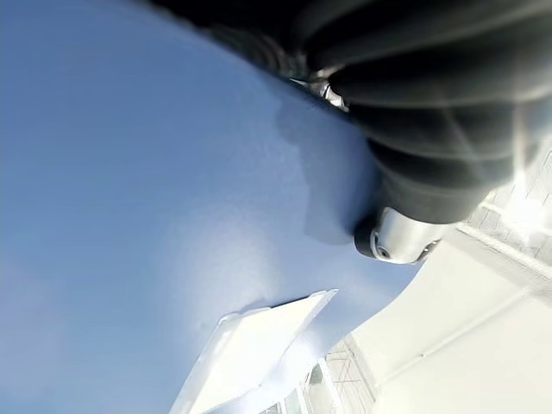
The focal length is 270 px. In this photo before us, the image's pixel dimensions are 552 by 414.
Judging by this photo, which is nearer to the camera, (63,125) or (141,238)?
(63,125)

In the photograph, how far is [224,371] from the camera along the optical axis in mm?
139

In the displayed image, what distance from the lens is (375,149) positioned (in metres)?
0.079

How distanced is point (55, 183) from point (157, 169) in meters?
0.019

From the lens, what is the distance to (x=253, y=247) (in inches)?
3.56

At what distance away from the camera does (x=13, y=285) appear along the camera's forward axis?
61mm

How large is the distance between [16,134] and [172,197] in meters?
0.029

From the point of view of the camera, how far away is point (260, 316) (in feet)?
0.398

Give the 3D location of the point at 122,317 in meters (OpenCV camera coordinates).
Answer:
(-0.049, 0.029, 0.084)

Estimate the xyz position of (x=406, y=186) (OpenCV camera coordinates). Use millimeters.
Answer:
(37, -11, 80)

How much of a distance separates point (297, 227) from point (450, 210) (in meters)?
0.046

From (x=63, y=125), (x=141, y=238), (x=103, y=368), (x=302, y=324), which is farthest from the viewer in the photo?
(x=302, y=324)

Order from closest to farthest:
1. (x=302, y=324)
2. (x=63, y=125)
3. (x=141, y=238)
1. (x=63, y=125)
2. (x=141, y=238)
3. (x=302, y=324)

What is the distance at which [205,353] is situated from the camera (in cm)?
12.0

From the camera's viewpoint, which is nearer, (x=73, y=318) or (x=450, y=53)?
(x=450, y=53)

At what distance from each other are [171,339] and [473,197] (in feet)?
0.360

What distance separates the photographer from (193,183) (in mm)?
66

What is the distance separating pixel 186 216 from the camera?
0.235ft

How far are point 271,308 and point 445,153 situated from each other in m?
0.091

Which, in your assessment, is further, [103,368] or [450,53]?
[103,368]

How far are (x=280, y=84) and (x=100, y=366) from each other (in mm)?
107

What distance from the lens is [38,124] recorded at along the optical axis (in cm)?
4.7

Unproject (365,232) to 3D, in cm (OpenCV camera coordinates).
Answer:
(3.3, 0.4, 10.8)
